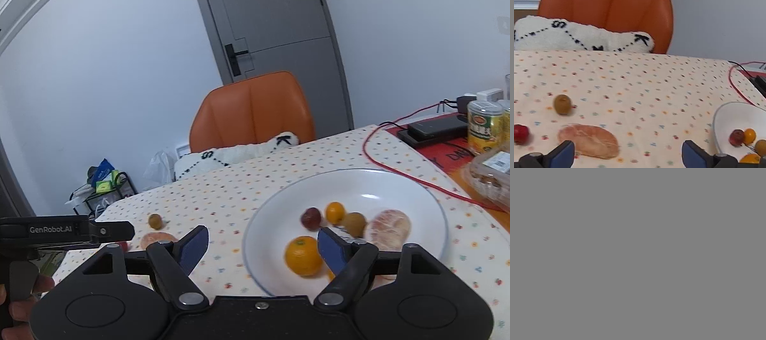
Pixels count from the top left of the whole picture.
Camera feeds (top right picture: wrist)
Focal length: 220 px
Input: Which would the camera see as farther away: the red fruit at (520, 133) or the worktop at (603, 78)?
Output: That would be the worktop.
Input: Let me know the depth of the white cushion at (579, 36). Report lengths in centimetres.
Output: Around 66cm.
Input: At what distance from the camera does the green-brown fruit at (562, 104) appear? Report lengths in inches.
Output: The camera is 11in from the green-brown fruit at (562, 104).
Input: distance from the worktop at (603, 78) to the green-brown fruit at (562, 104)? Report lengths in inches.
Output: Just about 5in.
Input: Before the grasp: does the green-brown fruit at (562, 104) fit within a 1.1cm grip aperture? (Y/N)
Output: N
